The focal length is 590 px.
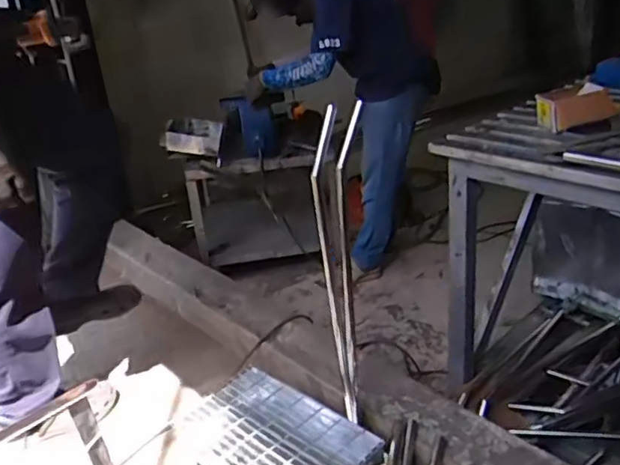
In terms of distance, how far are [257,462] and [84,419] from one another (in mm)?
519

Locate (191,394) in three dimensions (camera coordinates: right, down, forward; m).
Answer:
(-0.314, 0.428, 1.596)

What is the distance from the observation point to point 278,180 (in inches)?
93.79

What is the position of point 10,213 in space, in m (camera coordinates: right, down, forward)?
(-0.609, -0.040, 1.214)

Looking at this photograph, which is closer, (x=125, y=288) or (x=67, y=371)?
(x=125, y=288)

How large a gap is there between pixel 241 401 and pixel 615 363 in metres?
1.13

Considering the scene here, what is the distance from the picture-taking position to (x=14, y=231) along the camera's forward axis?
1.23 m

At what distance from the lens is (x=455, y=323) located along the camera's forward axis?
62.55 inches

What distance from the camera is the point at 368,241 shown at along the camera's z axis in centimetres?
253.2

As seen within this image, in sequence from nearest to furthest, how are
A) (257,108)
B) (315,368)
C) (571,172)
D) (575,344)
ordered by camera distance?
(571,172), (315,368), (575,344), (257,108)

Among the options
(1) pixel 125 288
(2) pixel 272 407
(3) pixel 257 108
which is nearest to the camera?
(2) pixel 272 407

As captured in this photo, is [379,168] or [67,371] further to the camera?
[379,168]

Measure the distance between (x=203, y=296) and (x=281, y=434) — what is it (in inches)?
27.94

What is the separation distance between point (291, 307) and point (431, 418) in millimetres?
1383

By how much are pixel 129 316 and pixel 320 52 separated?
107.7 cm

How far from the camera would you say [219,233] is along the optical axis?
2.61 meters

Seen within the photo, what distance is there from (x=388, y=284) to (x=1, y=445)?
59.19 inches

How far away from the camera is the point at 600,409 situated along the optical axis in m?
1.53

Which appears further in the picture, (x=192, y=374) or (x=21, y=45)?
(x=192, y=374)

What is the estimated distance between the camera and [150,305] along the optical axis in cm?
191.0

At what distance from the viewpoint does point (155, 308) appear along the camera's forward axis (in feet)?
6.25

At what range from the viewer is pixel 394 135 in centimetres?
234.2

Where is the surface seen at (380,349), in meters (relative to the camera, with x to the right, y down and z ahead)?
(0.249, 0.411, 2.111)
